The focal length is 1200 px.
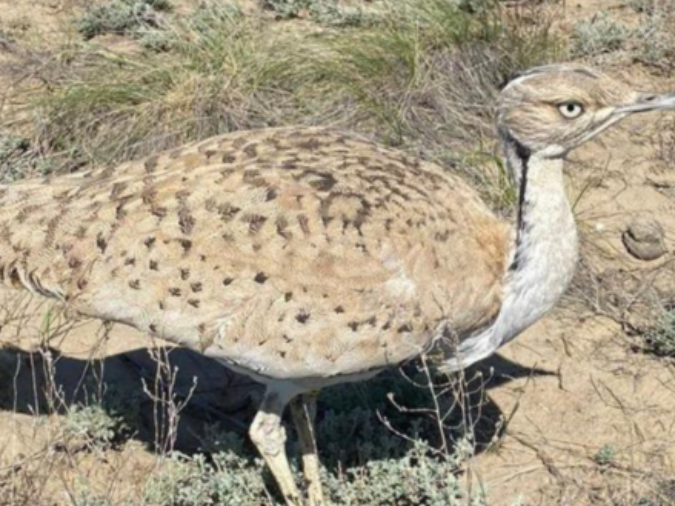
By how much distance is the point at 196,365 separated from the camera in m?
4.77

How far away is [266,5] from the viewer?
701cm

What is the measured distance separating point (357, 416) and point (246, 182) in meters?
1.18

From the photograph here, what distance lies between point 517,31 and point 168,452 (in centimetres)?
317

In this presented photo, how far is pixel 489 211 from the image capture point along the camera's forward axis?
3871 mm

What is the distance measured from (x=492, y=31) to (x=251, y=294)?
3.19 metres

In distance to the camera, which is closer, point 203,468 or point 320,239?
point 320,239

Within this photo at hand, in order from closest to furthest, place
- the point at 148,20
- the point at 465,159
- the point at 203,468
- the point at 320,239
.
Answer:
the point at 320,239
the point at 203,468
the point at 465,159
the point at 148,20

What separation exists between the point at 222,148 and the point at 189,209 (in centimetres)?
39

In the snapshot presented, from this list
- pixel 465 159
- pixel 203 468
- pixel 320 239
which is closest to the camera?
pixel 320 239

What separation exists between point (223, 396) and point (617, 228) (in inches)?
77.3

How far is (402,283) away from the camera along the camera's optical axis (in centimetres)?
349

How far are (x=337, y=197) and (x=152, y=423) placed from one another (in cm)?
140

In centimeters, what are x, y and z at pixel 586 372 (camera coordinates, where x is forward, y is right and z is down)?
(468, 97, 47)

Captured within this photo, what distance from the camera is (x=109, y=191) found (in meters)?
3.72

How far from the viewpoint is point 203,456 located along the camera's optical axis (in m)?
4.23

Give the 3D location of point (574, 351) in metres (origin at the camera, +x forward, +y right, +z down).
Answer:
(4.80, 0.95, 0.39)

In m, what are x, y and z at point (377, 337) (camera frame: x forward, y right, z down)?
(3.48, 0.12, 0.25)

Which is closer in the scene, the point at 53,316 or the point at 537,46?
the point at 53,316

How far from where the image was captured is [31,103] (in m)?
5.95

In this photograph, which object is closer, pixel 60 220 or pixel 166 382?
pixel 60 220

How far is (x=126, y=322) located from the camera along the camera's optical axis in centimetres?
358

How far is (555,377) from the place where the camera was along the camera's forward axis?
15.4 ft
